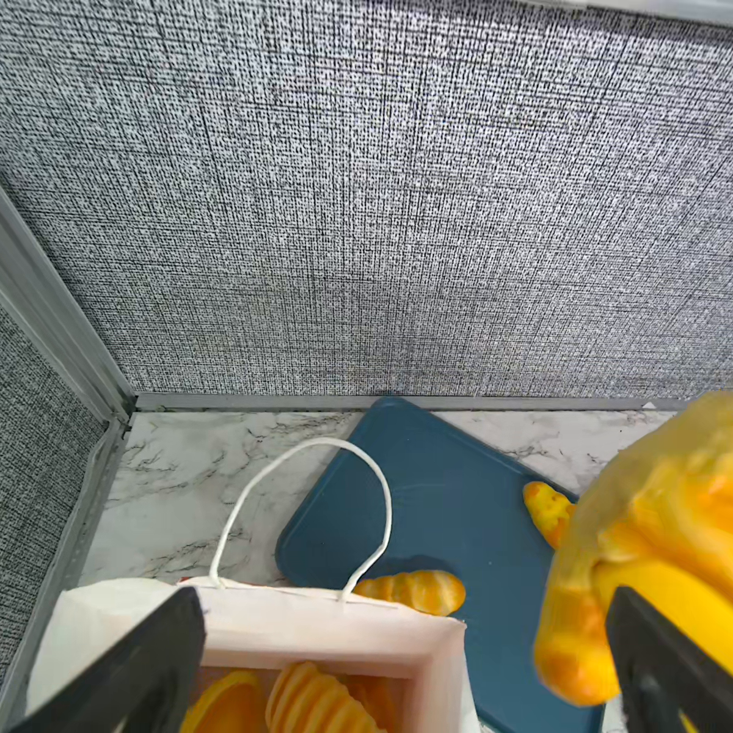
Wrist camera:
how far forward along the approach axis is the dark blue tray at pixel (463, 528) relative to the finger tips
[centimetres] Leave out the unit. 30.2
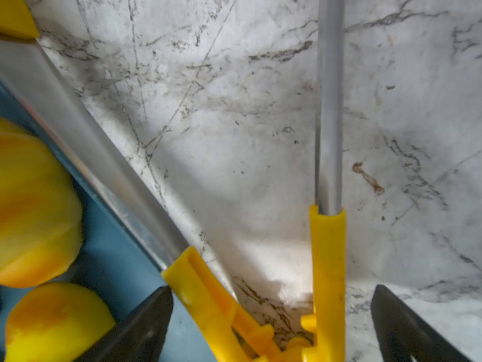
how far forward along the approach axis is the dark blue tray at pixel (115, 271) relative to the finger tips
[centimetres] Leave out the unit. 2.4
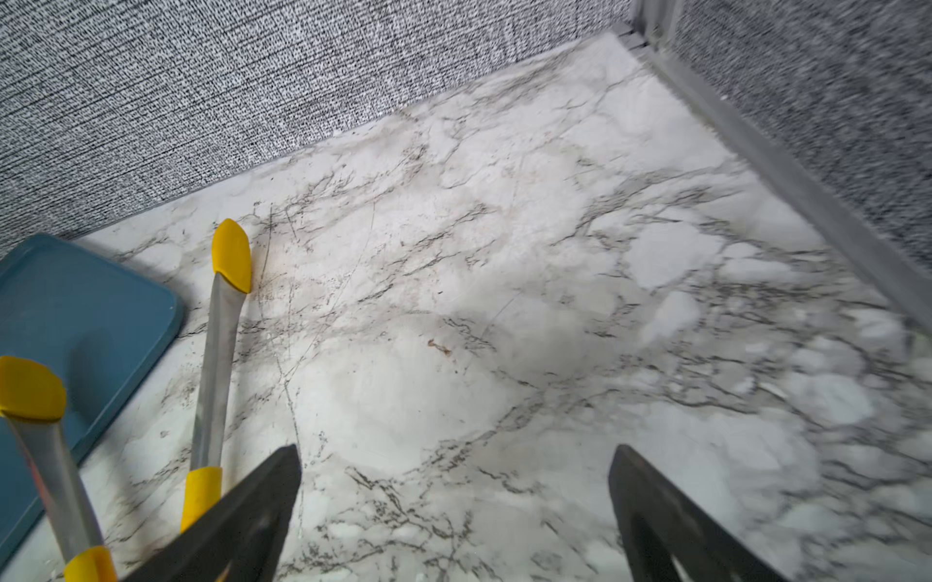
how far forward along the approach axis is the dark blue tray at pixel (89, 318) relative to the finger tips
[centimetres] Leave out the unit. 21.0
